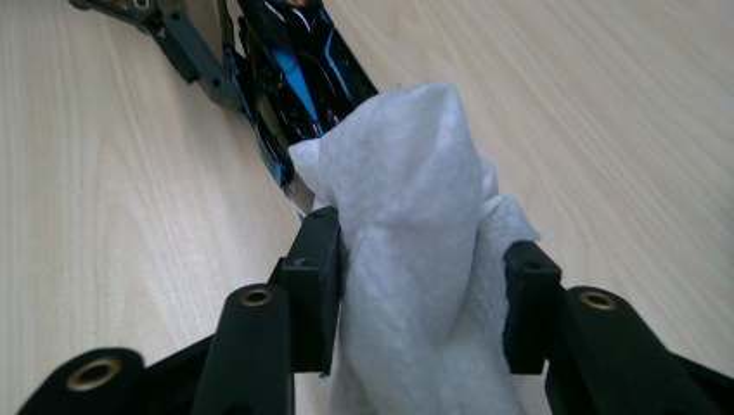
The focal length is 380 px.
I want to know how far the wipe seen at (416, 260) is from pixel (378, 63). Round it.
Around 0.17 m
Is the wipe seen at (416, 260) less than 0.2 m away from where the picture was taken? Answer yes or no.
Yes
Distance of pixel (509, 360) from the lens? Round it.
Around 0.08 m
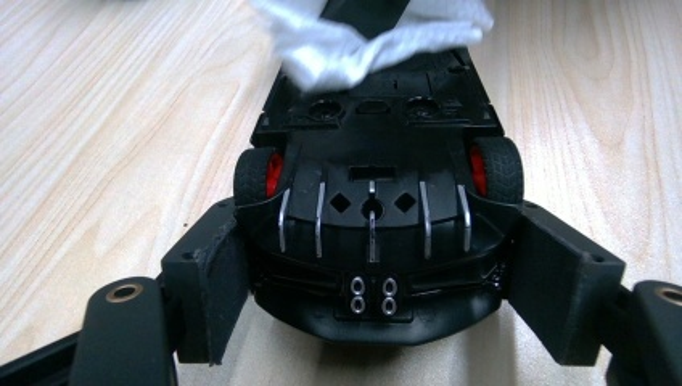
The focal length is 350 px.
I want to know how far the black toy car seen at (373, 234) is from pixel (253, 272). Round it.
Around 0.03 m
Is the black toy car seen at (373, 234) less than 0.03 m away from where the picture was taken? Answer yes or no.
No
Distance of pixel (69, 68) from the lens? Round it.
Around 0.20 m
